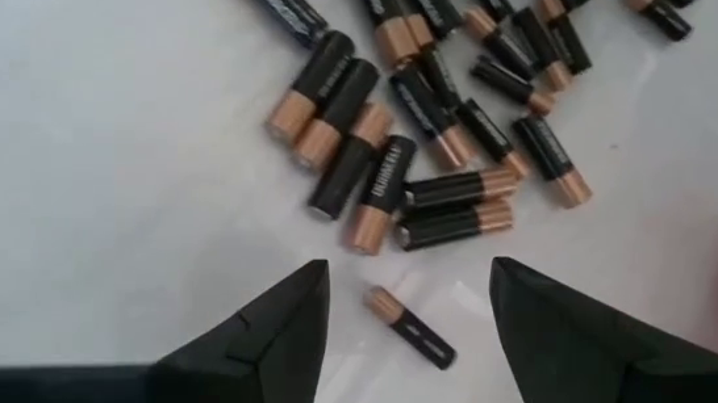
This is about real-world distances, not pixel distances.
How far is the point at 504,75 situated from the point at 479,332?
115mm

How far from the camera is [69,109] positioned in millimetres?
150

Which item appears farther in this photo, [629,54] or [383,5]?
[629,54]

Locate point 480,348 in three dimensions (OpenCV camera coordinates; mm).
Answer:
(52, 63, 180)

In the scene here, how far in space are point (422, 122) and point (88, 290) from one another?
0.455 ft

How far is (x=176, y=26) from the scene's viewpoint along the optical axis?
0.16 meters

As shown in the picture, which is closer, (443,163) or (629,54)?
(443,163)

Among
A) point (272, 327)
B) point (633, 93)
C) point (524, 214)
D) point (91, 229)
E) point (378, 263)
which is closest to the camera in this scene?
point (272, 327)

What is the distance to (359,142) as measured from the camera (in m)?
0.17

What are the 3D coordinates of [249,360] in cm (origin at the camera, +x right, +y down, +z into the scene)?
(-1.5, 2.2, 5.9)

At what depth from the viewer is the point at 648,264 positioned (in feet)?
0.70

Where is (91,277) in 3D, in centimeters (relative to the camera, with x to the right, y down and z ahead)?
(-9.1, 2.6, 14.4)

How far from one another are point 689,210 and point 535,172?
3.93 inches

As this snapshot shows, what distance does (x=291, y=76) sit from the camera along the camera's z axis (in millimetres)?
174

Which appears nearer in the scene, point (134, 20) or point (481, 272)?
point (134, 20)

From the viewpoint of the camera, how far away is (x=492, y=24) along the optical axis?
0.641 feet

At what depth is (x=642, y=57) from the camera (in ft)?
0.76

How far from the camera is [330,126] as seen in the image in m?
0.16

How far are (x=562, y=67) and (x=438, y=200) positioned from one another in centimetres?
9.8

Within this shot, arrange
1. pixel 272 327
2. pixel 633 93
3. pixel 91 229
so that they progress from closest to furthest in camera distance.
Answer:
pixel 272 327, pixel 91 229, pixel 633 93

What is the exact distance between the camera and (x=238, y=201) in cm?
16.1

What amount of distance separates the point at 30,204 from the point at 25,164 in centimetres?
1.4

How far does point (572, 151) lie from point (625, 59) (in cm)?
6.7
